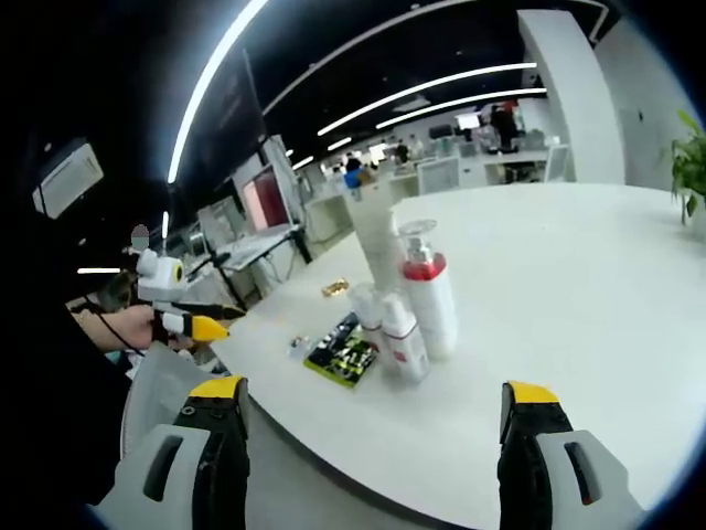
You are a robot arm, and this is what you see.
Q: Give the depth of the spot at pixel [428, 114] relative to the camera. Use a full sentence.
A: Measured from the camera, the spot at pixel [428, 114] is 417.5cm away.
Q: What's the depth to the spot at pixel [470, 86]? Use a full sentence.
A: The camera sees the spot at pixel [470, 86] at a depth of 342.1cm.
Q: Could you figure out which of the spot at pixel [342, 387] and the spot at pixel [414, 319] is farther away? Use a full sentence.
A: Of the spot at pixel [342, 387] and the spot at pixel [414, 319], the one with the larger depth is the spot at pixel [342, 387].
